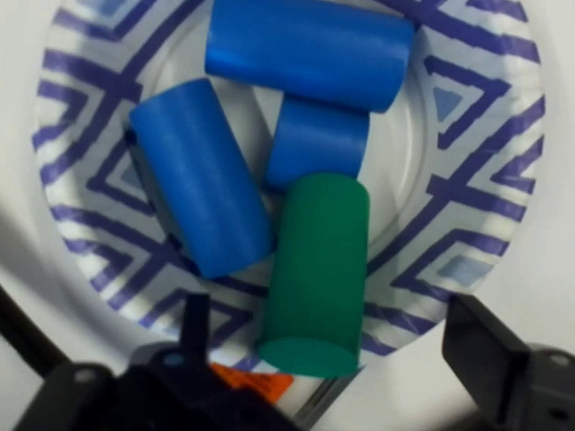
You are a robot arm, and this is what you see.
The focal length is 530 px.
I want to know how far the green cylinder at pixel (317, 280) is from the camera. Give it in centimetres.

15.3cm

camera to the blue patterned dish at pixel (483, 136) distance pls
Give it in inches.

6.5in

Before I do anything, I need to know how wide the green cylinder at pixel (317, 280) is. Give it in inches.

1.1in

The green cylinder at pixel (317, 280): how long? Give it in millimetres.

63mm

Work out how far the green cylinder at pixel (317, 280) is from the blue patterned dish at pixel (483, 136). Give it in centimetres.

7.0cm

